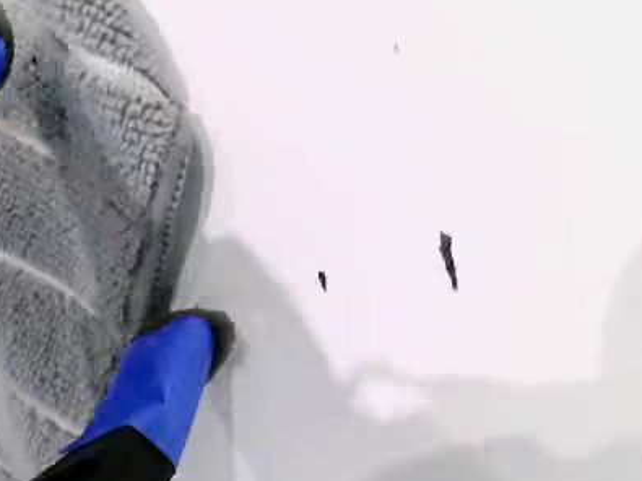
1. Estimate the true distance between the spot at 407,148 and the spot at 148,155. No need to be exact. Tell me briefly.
roughly 49 millimetres
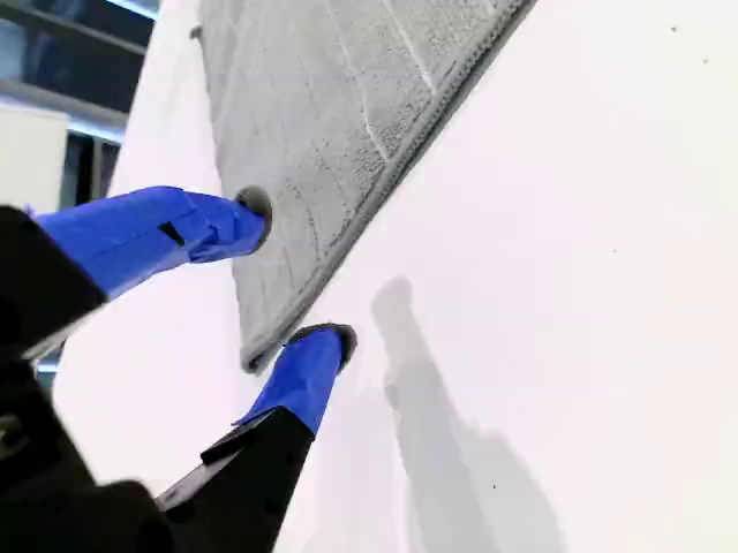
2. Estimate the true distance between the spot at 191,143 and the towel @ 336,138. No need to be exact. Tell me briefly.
roughly 232 millimetres
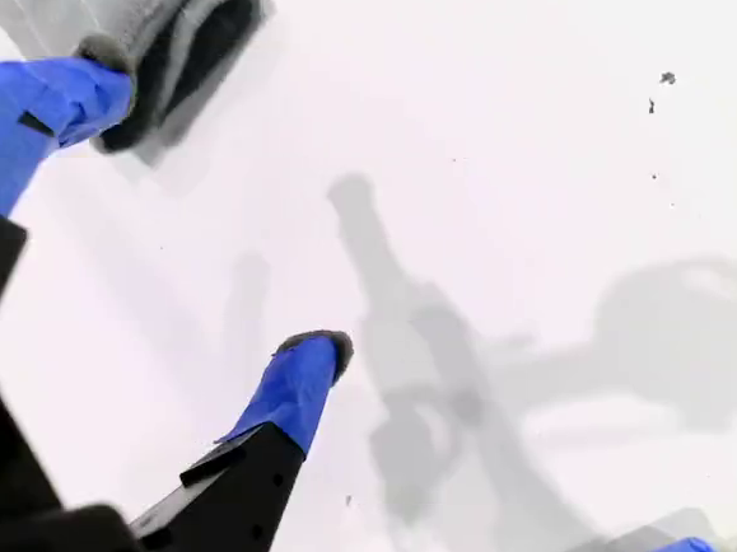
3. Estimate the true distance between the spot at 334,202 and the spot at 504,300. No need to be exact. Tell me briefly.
roughly 75 millimetres
